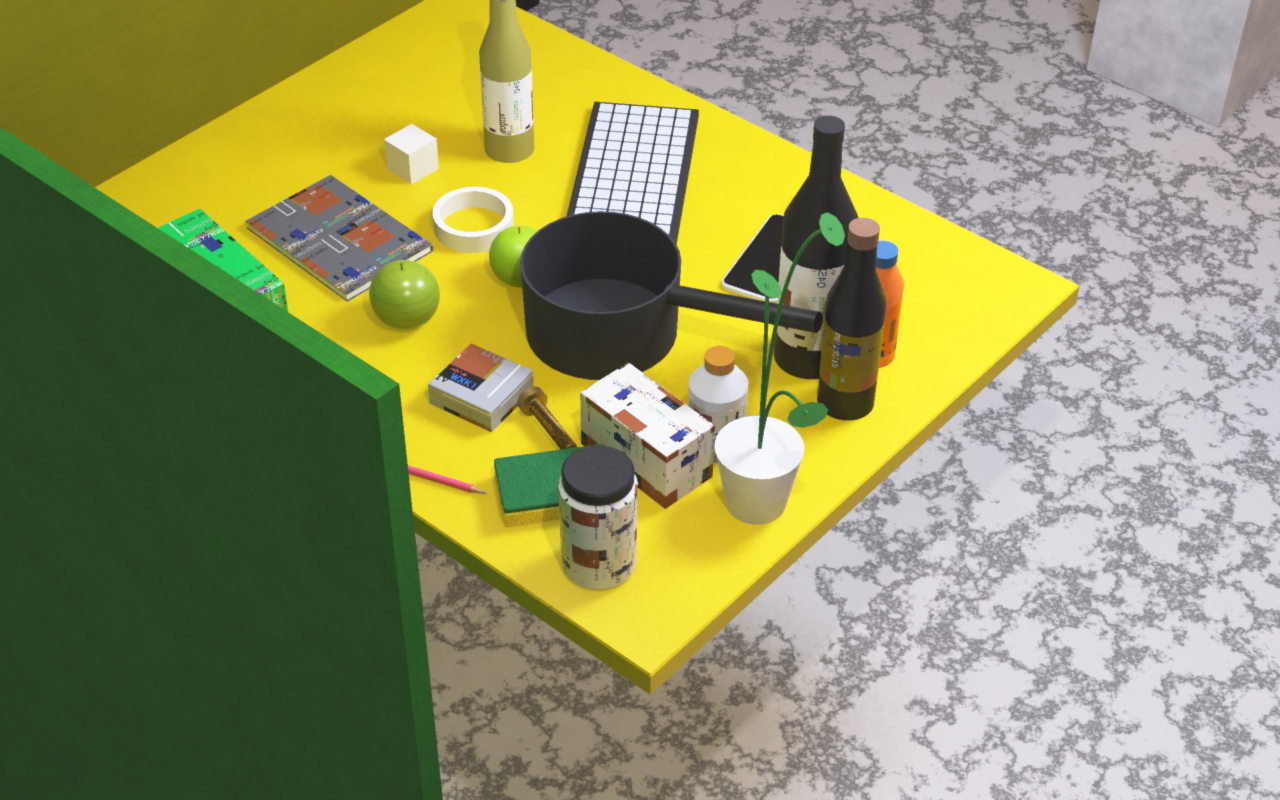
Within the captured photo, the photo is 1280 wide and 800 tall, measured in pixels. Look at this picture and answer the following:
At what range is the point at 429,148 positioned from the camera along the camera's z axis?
7.642 feet

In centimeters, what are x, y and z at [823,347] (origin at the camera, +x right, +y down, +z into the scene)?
(18.6, -5.3, 201.3)

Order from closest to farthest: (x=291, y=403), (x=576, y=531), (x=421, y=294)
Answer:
1. (x=291, y=403)
2. (x=576, y=531)
3. (x=421, y=294)

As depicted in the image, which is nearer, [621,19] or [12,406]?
[12,406]

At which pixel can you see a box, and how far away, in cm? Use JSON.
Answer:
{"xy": [649, 433], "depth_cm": 193.0}

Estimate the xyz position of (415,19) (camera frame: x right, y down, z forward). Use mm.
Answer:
(-294, -498, 2594)

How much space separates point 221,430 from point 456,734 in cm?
124.0

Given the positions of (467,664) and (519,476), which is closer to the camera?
(519,476)

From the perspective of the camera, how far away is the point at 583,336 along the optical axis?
6.728ft

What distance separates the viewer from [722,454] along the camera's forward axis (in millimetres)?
1904

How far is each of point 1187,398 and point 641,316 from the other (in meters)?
1.349

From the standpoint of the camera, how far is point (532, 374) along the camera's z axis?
2.064 meters

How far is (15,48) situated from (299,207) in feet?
1.160

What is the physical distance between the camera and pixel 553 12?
3874 millimetres

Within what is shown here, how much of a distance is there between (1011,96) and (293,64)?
164.0cm

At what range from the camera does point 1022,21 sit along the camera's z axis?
3862 millimetres

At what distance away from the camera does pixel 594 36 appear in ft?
12.512

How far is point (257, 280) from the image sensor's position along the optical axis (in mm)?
2107

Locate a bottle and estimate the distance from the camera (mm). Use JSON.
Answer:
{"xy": [853, 328], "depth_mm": 1964}
